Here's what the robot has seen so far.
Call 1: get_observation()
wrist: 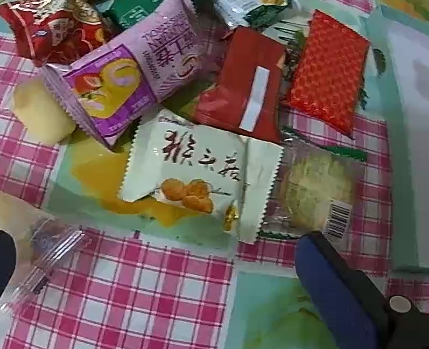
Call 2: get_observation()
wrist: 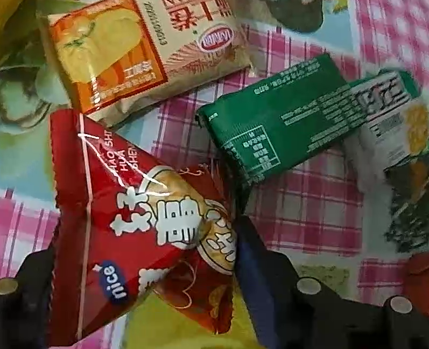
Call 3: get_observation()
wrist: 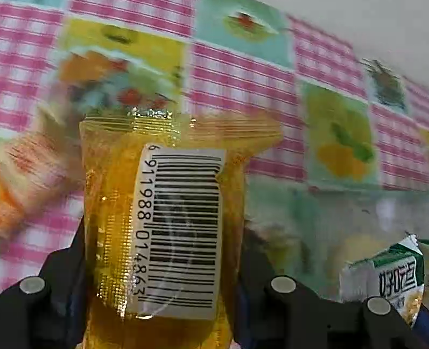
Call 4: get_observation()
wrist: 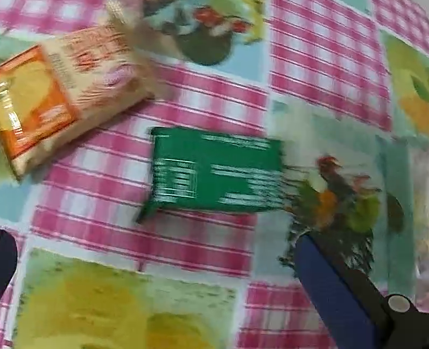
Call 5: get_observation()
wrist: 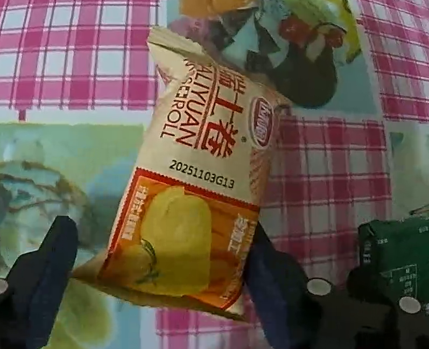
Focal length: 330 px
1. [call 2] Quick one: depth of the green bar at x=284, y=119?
141 mm.
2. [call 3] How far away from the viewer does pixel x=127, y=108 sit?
254 mm.
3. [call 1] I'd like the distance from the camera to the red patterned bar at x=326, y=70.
241 mm.
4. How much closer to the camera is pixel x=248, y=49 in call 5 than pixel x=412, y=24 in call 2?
66 mm.
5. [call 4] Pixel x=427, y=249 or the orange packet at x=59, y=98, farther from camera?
Pixel x=427, y=249.
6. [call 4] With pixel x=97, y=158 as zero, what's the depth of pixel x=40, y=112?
-30 mm.
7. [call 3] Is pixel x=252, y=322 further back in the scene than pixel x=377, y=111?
No.
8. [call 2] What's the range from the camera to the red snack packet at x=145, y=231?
93 mm.
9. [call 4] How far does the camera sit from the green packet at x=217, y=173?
167 mm.
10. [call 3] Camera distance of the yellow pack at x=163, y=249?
86 mm.
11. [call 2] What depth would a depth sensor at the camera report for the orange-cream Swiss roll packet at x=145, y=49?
131 mm.
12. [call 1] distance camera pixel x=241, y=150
202 mm.
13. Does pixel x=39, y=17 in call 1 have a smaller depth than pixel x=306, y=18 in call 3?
Yes.
